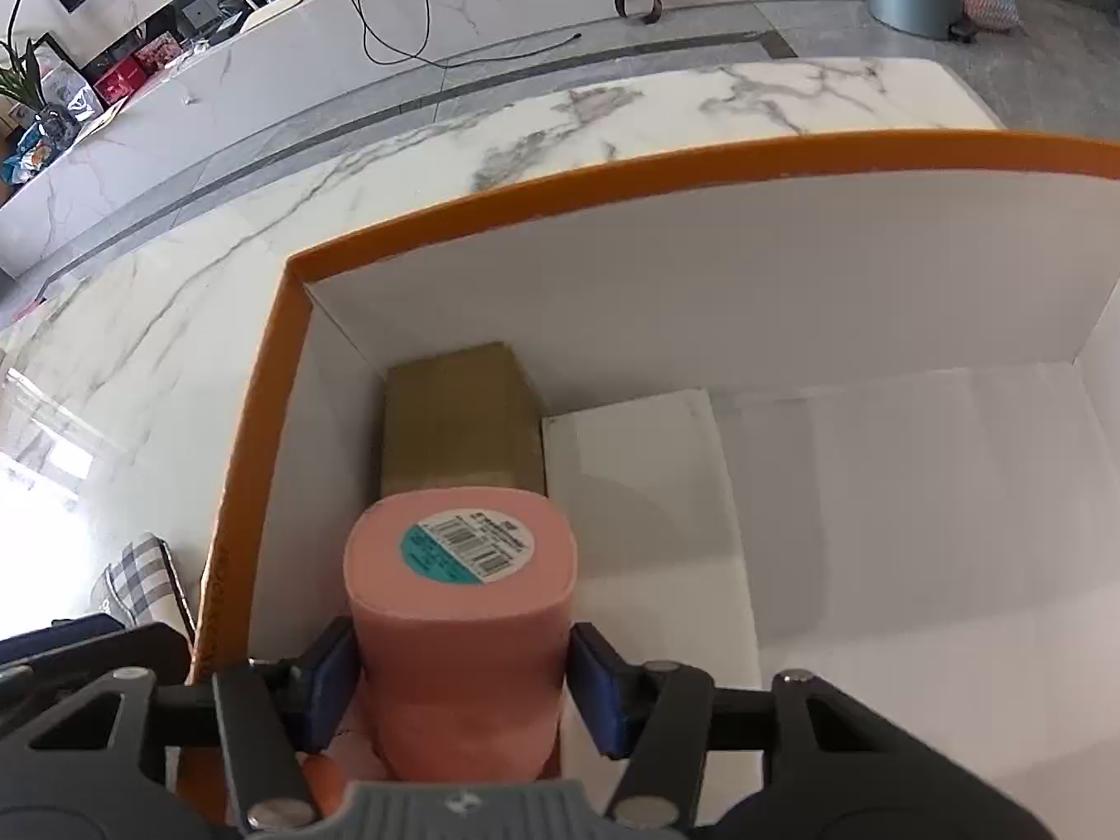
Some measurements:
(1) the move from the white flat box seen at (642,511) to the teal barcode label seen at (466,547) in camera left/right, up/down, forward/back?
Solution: Left 54 mm / down 6 mm / back 55 mm.
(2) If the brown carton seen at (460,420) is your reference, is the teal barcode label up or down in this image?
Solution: Down.
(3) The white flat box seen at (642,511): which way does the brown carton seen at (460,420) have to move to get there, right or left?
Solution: Right.
